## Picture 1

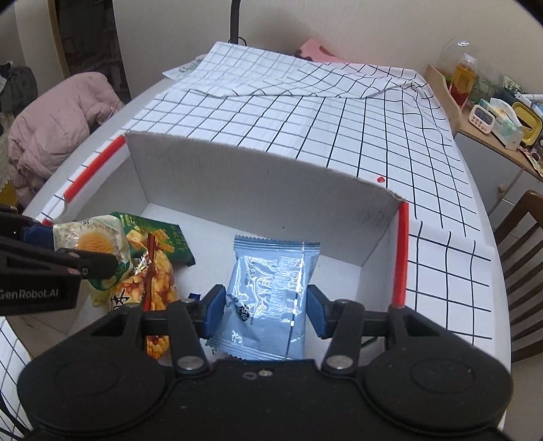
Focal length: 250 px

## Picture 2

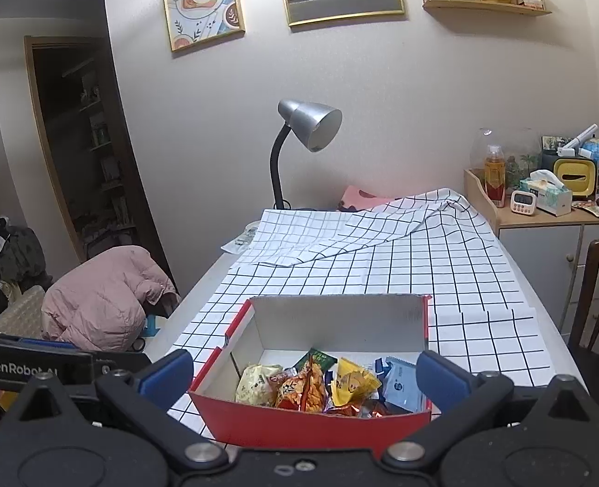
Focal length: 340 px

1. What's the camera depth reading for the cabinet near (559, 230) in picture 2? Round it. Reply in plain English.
From the lens, the cabinet near (559, 230) in picture 2 is about 77 centimetres away.
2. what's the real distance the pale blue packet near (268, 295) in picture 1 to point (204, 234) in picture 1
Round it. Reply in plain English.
The real-world distance between the pale blue packet near (268, 295) in picture 1 and point (204, 234) in picture 1 is approximately 16 centimetres.
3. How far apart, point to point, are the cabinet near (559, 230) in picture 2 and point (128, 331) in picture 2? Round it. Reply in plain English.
The direct distance between the cabinet near (559, 230) in picture 2 and point (128, 331) in picture 2 works out to 136 centimetres.
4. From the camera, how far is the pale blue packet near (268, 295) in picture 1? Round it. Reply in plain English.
Relative to the camera, the pale blue packet near (268, 295) in picture 1 sits at a depth of 14 centimetres.
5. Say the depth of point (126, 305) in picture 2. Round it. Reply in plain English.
By my estimate, point (126, 305) in picture 2 is 105 centimetres from the camera.
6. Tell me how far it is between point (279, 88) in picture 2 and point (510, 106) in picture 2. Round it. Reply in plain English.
In the real scene, point (279, 88) in picture 2 and point (510, 106) in picture 2 are separated by 80 centimetres, point to point.
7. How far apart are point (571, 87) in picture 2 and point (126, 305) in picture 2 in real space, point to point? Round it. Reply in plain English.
The distance separating point (571, 87) in picture 2 and point (126, 305) in picture 2 is roughly 175 centimetres.
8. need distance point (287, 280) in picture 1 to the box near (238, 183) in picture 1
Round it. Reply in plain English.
The distance separating point (287, 280) in picture 1 and the box near (238, 183) in picture 1 is roughly 12 centimetres.
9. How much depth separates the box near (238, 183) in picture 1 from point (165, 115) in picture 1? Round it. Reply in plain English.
The distance from the camera to point (165, 115) in picture 1 exceeds that to the box near (238, 183) in picture 1 by 21 centimetres.
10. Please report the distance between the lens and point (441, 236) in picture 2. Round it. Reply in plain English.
Measured from the camera, point (441, 236) in picture 2 is 85 centimetres away.
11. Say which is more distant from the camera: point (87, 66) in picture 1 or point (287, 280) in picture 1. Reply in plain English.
Looking at point (87, 66) in picture 1 and point (287, 280) in picture 1, the one further back is point (87, 66) in picture 1.
